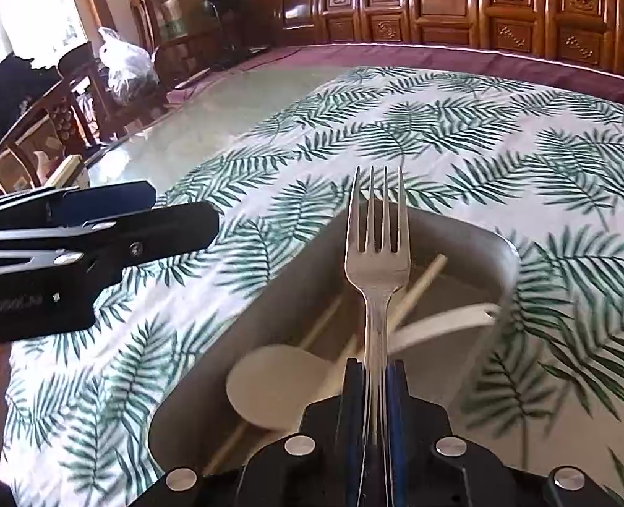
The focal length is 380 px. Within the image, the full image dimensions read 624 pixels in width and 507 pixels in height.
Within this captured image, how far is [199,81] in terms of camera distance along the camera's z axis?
4.673ft

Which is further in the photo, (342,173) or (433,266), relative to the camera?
(342,173)

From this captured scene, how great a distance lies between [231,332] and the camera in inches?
8.12

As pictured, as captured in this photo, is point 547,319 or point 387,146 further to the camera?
point 387,146

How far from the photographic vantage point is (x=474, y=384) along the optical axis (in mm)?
190

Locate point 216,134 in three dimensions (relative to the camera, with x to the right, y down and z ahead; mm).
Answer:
(-160, -194, 591)

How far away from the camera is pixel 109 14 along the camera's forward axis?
158.1 cm

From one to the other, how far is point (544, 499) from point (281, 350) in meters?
0.179

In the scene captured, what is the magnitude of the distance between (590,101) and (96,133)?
1.629 meters

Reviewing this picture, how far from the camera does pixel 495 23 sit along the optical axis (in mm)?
949

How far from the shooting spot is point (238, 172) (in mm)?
459

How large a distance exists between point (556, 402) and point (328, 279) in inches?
6.43

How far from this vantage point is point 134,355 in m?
0.284

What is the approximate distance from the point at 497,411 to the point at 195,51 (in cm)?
185.4

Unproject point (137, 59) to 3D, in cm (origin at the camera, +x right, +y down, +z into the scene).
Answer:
(-90.2, -96.0, 158.4)

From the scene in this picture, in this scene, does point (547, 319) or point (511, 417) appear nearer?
point (511, 417)

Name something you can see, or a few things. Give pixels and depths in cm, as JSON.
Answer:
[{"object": "grey tray", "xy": [493, 245], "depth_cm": 20.0}, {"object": "metal fork", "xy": [376, 293], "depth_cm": 14.5}, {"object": "white utensil", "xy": [444, 325], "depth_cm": 20.2}]

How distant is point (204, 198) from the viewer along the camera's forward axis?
0.435 meters
